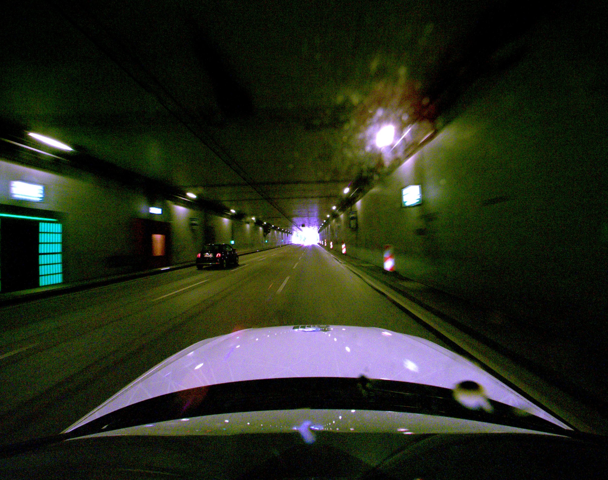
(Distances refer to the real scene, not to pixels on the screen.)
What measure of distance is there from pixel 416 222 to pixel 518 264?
12.2ft

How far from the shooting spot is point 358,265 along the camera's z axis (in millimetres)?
12408

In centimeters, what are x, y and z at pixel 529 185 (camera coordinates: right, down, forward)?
(343, -81, 354)

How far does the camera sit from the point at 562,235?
3.10 m

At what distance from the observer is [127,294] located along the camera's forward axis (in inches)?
275

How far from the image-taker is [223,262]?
13.4m

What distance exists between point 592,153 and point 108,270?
573 inches

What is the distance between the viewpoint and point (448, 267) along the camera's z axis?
5.69 m

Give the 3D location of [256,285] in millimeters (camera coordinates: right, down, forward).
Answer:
(-1821, 1628, 7948)

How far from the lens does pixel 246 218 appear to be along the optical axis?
32.5m

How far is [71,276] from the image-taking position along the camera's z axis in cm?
857

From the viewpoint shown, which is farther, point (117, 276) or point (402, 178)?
point (117, 276)

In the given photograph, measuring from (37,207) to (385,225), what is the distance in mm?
12939

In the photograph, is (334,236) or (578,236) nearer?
(578,236)

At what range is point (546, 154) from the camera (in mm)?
3265

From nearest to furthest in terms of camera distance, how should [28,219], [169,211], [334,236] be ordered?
1. [28,219]
2. [169,211]
3. [334,236]

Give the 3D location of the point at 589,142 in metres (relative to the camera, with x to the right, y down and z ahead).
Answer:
(3.39, -1.15, 2.75)

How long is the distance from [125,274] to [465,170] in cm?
1387

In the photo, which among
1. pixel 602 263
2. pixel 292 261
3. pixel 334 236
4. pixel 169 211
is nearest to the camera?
pixel 602 263

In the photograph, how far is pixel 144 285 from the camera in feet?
28.2

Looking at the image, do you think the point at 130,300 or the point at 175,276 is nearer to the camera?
the point at 130,300

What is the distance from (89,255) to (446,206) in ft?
42.7

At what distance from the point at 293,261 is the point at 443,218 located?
40.6 feet
